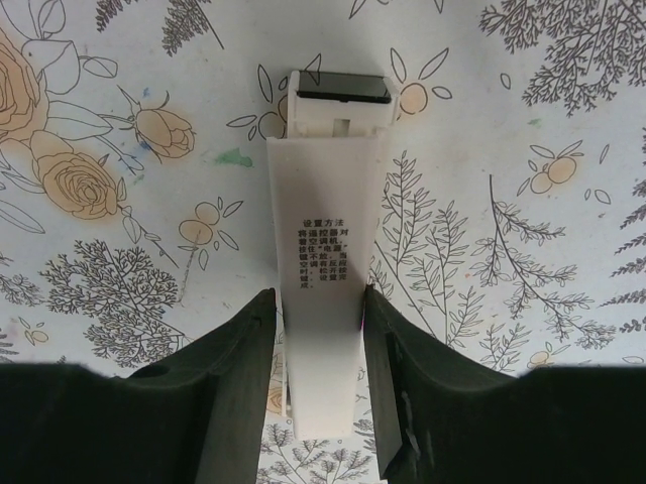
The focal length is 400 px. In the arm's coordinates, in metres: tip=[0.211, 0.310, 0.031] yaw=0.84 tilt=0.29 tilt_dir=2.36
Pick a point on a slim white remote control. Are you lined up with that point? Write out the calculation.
Slim white remote control: pixel (325, 262)
Going straight down, the gripper lands at: (319, 297)
Gap right in the picture ≈ 0.002 m
Gap up in the picture ≈ 0.025 m
Picture right, in the arm's axes = (cos(yaw), sin(yaw)) = (cos(0.84), sin(0.84)) = (0.667, 0.745)
Picture up, in the arm's axes = (-sin(yaw), cos(yaw)) = (-0.745, 0.667)
Move = gap right × picture right + gap up × picture up = 0.002 × (0.667, 0.745) + 0.025 × (-0.745, 0.667) = (-0.017, 0.018) m
Goal = tip + move = (0.211, 0.310) + (-0.017, 0.018) = (0.194, 0.328) m
Distance to move = √((-0.017)² + 0.018²) = 0.025 m
Lined up (within 0.02 m)? 0.025 ≥ 0.02, so no
